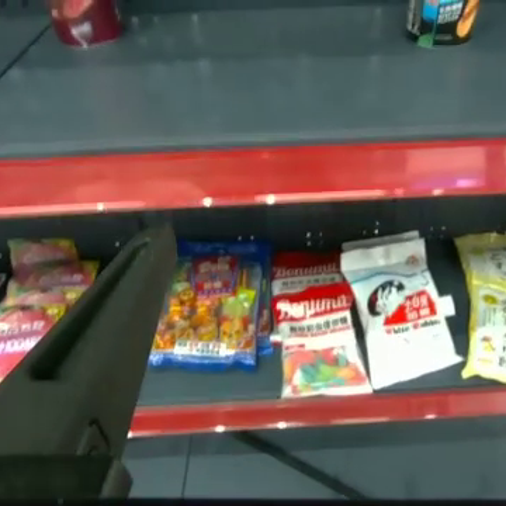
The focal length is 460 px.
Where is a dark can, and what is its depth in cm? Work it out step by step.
Pixel: (444, 30)
Edges: (408, 23), (474, 23)
Apparent size = 474 − 408 = 66 px
Actual size ≈ 6.2 cm
Distance = focal length × actual size / apparent size = 460 × 6.2 / 66 = 43.2 cm
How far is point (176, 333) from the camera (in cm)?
67.3
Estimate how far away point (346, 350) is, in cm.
66.2
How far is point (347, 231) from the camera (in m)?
0.808
